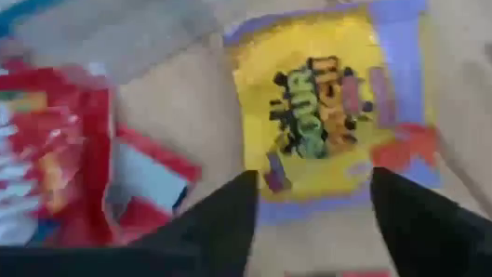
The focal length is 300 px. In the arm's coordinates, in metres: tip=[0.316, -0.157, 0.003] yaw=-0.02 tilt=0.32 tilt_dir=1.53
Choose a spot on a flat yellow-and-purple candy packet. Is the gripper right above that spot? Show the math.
Flat yellow-and-purple candy packet: at (330, 110)
Going straight down, the gripper lands at: (315, 176)
Offset right in the picture ≈ 0.006 m
Offset up in the picture ≈ 0.027 m
Picture right, in the arm's axes = (cos(yaw), sin(yaw)) = (cos(-0.02), sin(-0.02)) = (1.000, -0.020)
Picture up, in the arm's axes = (-sin(yaw), cos(yaw)) = (0.020, 1.000)
Move = offset right × picture right + offset up × picture up = 0.006 × (1.000, -0.020) + 0.027 × (0.020, 1.000) = (0.007, 0.027) m
New position = tip + move = (0.316, -0.157) + (0.007, 0.027) = (0.323, -0.130) m
Length of the move = √(0.007² + 0.027²) = 0.028 m
Lined up (within 0.02 m)? 0.028 ≥ 0.02, so no
